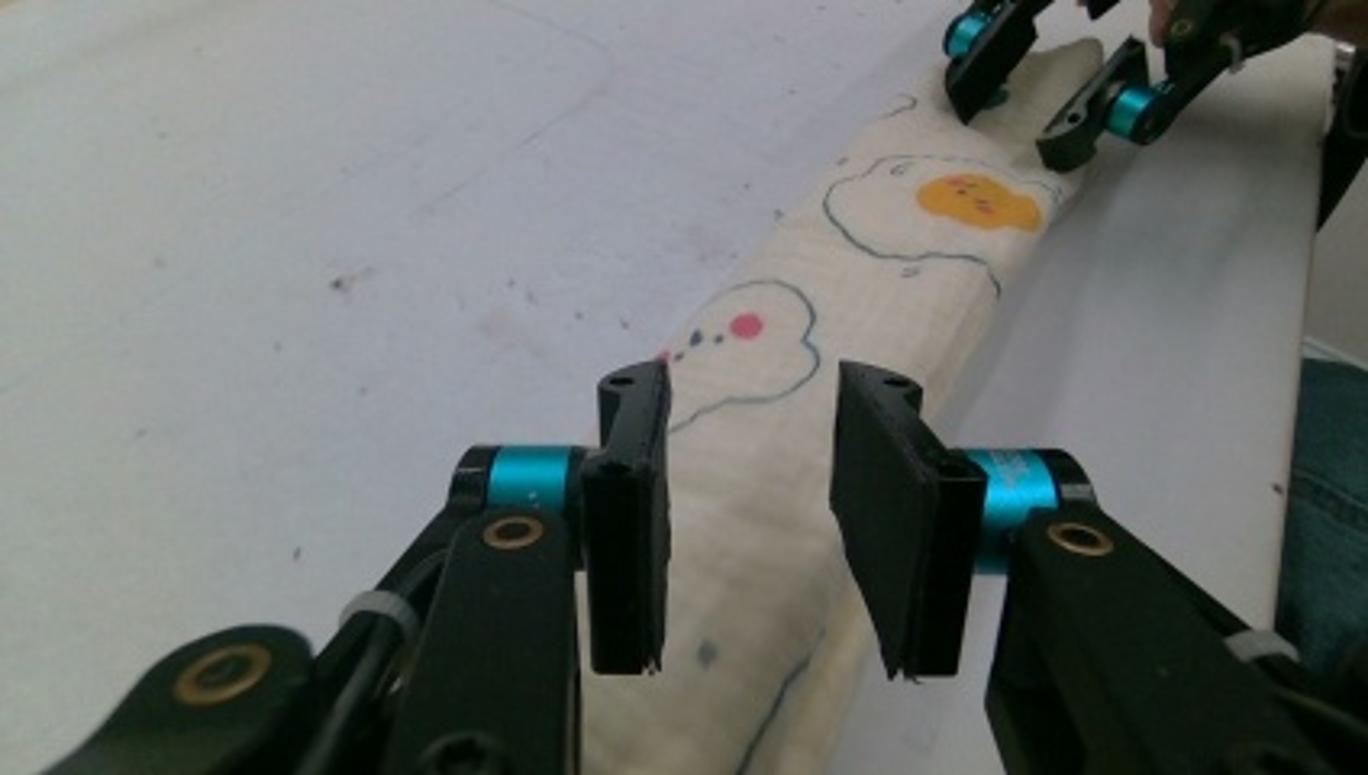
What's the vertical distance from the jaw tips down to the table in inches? The drop is 2.6 inches.
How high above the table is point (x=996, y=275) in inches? It's 0.7 inches up.
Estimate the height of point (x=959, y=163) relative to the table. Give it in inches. It's 0.6 inches up.
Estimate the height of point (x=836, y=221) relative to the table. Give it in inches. Its height is 0.6 inches.
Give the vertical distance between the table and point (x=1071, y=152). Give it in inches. Its height is 0.8 inches.
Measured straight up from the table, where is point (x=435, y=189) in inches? Its height is 0.0 inches.
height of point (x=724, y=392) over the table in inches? It's 0.8 inches up.
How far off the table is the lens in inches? It's 6.3 inches up.
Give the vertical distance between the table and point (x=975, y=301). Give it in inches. Its height is 0.7 inches.
